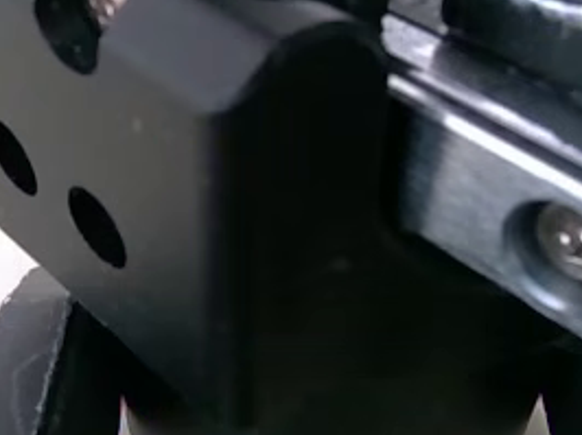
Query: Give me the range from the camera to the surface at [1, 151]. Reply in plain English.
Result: 6.7 cm, roughly.
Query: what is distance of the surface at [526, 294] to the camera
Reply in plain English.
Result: Roughly 5.7 cm from the viewpoint.
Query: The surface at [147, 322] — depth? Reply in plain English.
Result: Estimated at 6.2 cm.
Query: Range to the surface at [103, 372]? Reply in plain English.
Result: It's 7.5 cm away.
